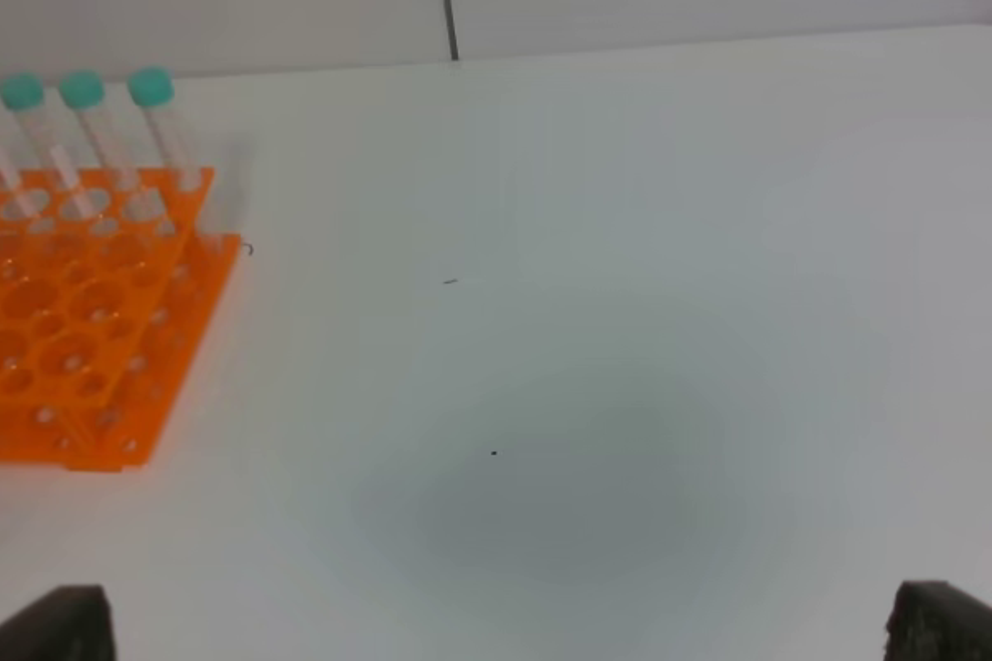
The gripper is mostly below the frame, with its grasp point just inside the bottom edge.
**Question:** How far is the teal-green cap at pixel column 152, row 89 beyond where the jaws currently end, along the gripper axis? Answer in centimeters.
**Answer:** 41.5 centimeters

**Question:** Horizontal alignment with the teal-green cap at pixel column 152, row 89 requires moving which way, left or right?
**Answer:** left

